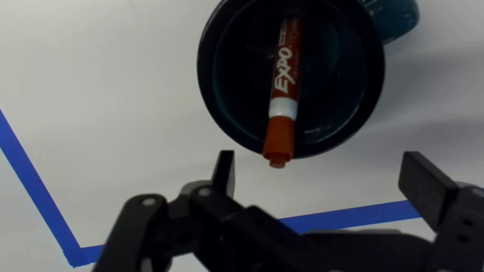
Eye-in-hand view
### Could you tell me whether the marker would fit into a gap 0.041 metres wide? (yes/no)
yes

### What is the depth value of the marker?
It's 0.185 metres away.

